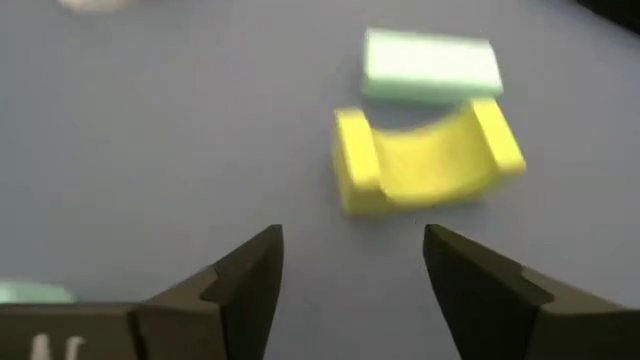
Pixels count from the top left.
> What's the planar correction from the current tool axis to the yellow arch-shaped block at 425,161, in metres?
right: 0.028, up: 0.021
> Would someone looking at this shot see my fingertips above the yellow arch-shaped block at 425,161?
No
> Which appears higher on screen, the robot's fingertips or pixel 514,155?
Pixel 514,155
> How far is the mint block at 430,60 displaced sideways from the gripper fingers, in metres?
right: 0.037
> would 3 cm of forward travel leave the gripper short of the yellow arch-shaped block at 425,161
No
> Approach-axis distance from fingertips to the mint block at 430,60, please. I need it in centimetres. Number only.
5.6
